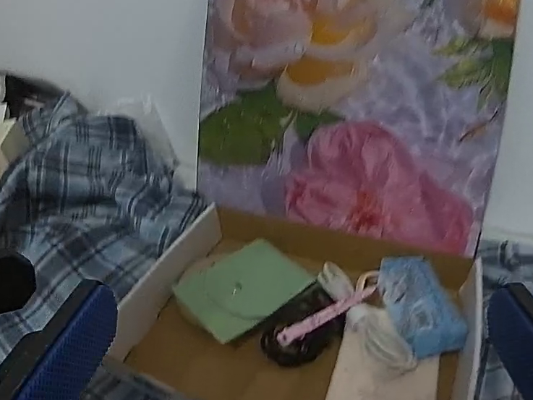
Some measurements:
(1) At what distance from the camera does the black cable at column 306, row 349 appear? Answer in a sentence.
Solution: It's 28.6 centimetres away.
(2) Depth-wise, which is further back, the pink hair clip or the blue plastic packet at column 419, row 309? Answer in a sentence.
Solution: The more distant is the pink hair clip.
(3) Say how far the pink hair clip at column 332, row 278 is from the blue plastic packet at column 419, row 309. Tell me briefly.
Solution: Estimated: 7.5 centimetres.
